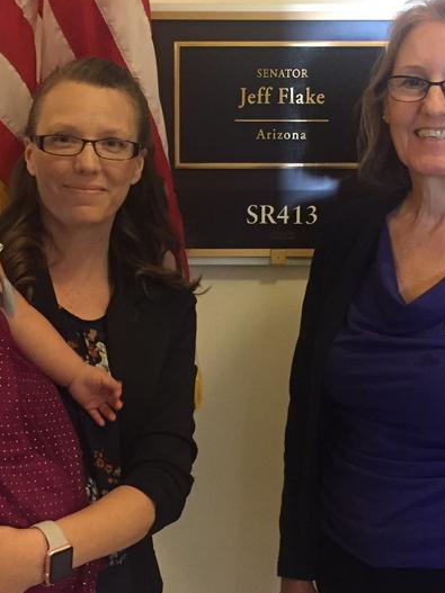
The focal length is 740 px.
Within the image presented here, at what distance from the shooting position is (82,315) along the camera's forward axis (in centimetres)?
108

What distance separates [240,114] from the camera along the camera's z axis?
4.88 ft

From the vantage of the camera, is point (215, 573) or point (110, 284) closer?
point (110, 284)

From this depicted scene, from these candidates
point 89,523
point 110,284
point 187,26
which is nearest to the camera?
point 89,523

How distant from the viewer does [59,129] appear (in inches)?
40.5

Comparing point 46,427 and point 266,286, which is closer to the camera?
point 46,427

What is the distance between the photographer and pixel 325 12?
146 centimetres

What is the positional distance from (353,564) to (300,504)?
12cm

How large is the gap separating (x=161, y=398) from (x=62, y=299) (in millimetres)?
207

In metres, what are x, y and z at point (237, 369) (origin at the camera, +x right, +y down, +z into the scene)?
(0.03, 0.16, 1.60)

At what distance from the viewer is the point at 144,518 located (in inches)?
39.3

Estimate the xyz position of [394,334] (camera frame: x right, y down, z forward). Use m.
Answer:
(0.26, 0.06, 1.16)

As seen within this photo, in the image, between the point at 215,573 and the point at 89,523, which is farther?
the point at 215,573

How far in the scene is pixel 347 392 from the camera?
1.18m

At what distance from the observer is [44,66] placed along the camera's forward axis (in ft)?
4.17

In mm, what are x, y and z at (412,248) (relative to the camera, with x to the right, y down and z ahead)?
(306, -80, 1213)

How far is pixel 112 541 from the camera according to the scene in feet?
3.12

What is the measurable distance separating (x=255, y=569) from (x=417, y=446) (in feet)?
2.23

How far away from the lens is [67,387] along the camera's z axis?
1.02 metres

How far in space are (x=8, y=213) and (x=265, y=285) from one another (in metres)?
0.63

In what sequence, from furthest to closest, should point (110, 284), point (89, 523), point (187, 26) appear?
point (187, 26) → point (110, 284) → point (89, 523)

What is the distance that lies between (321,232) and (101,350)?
51 centimetres

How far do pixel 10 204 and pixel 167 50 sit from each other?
0.52 m
